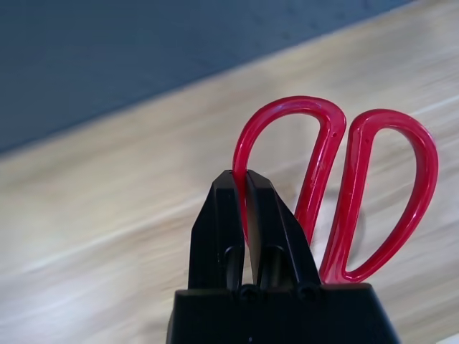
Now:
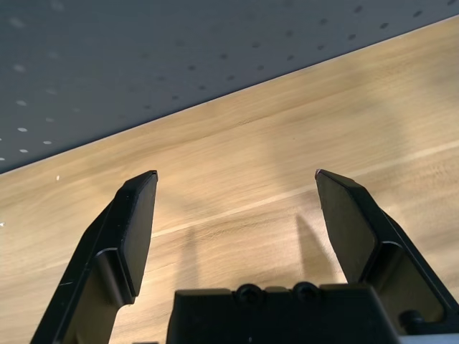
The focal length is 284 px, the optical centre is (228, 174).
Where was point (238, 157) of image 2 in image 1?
[161, 163]
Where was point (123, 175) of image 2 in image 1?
[45, 190]
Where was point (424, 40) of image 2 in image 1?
[319, 50]
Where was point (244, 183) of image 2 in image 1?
[168, 188]
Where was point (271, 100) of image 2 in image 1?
[191, 107]
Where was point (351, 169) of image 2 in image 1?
[263, 166]
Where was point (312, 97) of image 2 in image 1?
[228, 102]
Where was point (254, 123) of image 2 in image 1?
[175, 130]
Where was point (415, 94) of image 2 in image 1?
[314, 96]
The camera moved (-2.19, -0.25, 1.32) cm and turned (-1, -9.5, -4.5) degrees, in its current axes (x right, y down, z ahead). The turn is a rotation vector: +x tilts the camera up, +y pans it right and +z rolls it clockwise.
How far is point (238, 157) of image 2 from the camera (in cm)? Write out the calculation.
Match in image 1: (161, 163)
Lens distortion: small
Without the rotation = (161, 163) rotated by (1, 9.5, 4.5) degrees = (210, 155)
Shift in x = 210 - 238 = -28 px
Pixels from centre = 210 - 228 = -18 px
Depth = (focal length · move right - pixels from centre · move ahead) / shift = (284 · (-2.19) - (-18) · 1.32) / (-28) = (-621.96 - (-23.76)) / (-28) = -598.2 / (-28) = 21.4 cm
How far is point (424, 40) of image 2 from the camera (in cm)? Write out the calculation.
Match in image 1: (319, 50)
Lens distortion: small
Without the rotation = (319, 50) rotated by (1, 9.5, 4.5) degrees = (386, 45)
Shift in x = 386 - 424 = -38 px
Pixels from centre = 386 - 228 = 158 px
Depth = (focal length · move right - pixels from centre · move ahead) / shift = (284 · (-2.19) - 158 · 1.32) / (-38) = (-621.96 - 208.56) / (-38) = -830.52 / (-38) = 21.9 cm
